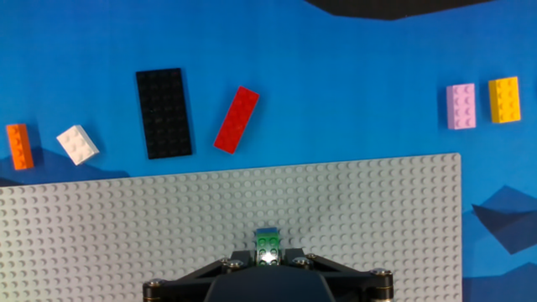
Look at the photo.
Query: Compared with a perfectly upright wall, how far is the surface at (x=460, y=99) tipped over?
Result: 87°
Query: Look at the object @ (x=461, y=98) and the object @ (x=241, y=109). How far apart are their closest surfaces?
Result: 14 centimetres
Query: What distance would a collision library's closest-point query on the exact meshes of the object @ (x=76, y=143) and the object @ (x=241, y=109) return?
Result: 8 centimetres
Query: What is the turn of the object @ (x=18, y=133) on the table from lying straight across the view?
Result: 81°
